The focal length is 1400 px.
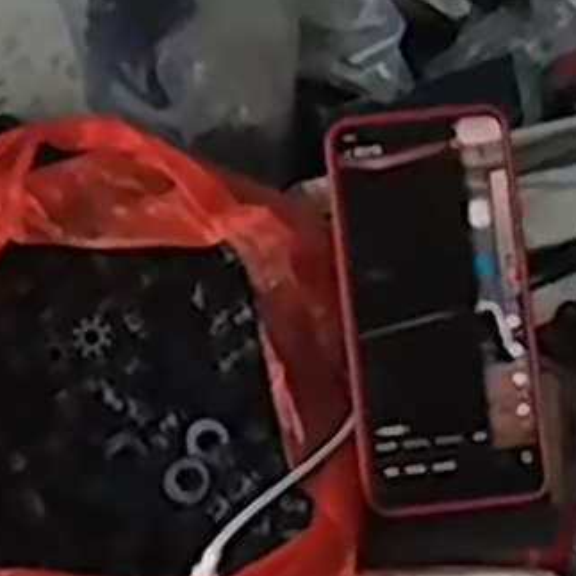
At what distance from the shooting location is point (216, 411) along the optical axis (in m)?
0.608

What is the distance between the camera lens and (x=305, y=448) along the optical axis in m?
0.577

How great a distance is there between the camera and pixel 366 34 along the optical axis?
821mm

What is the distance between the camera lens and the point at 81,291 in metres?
0.673

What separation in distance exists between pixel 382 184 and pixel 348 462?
4.52 inches

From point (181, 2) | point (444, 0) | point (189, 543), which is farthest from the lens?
point (444, 0)

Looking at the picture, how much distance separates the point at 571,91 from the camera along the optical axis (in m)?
0.970

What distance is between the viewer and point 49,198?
0.634 m

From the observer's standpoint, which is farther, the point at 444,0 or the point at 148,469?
the point at 444,0

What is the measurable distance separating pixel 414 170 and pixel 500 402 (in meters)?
0.102

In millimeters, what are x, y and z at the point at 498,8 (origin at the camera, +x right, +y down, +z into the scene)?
(131, -175, 869)

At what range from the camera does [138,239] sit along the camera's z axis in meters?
0.622

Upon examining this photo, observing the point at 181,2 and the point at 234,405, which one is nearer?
the point at 234,405

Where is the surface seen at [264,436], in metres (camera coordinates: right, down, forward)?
(-0.010, 0.062, 0.597)

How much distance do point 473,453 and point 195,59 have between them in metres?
0.294

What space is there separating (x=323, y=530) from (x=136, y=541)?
0.250 ft

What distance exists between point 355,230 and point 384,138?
4.1 centimetres

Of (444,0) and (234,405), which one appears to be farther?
(444,0)

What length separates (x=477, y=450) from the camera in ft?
1.912

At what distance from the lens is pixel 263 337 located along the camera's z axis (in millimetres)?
602

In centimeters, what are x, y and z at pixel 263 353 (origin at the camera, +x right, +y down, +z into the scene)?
(-1.1, 2.8, 59.9)

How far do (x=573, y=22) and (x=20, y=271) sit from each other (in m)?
0.423

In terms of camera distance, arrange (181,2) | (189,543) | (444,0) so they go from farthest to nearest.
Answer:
(444,0)
(181,2)
(189,543)
